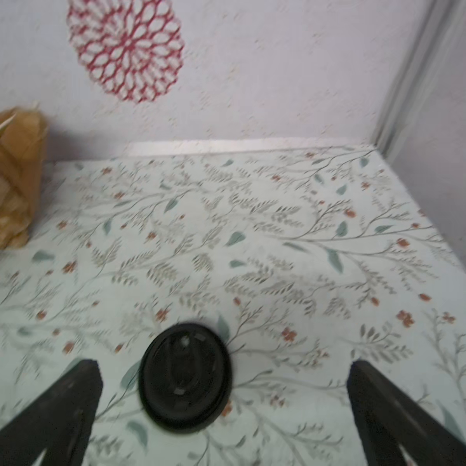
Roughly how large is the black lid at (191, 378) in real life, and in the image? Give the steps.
Physical size ≈ 8.7 cm
Edge pixels: (138, 378), (231, 378)
Apparent size = 231 − 138 = 93 px
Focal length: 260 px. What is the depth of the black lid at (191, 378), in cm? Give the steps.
Distance = focal length × physical size / apparent size = 260 × 8.7 / 93 = 24.3 cm
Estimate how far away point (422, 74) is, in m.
0.422
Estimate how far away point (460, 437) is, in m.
0.216
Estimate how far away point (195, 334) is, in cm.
26.5
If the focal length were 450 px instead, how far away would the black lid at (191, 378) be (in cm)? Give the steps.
Distance = focal length × physical size / apparent size = 450 × 8.7 / 93 = 42.1 cm
